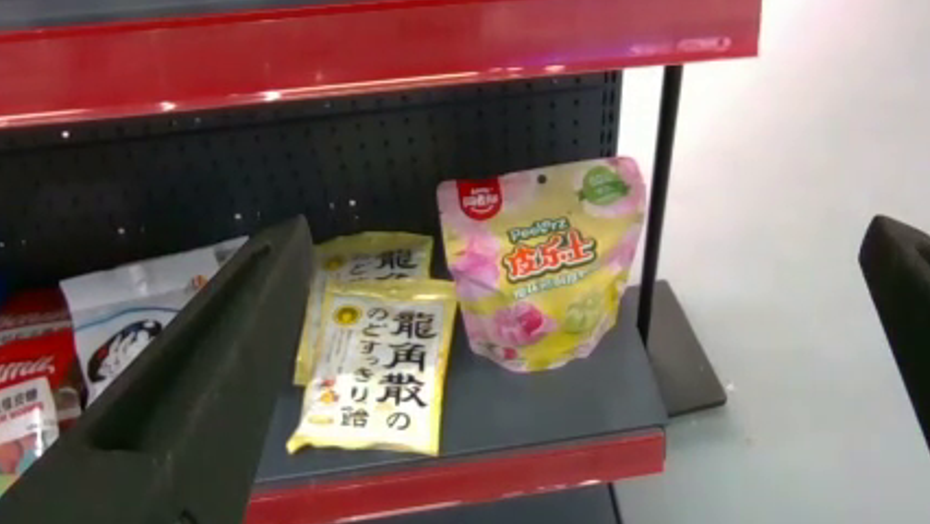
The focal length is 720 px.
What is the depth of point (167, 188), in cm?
73.7
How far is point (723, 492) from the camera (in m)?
1.195
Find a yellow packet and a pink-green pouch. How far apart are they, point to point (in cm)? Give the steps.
Yellow packet: at (378, 365), depth ~ 67.2 cm
Pink-green pouch: at (535, 265), depth ~ 62.2 cm
Gap in the image plane ~ 17.3 cm
Depth gap = 67.2 - 62.2 = 5.0 cm
Distance = sqrt(gap in the image plane**2 + depth gap**2) = sqrt(17.3**2 + 5.0**2) = 18.0 cm
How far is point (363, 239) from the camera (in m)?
0.801
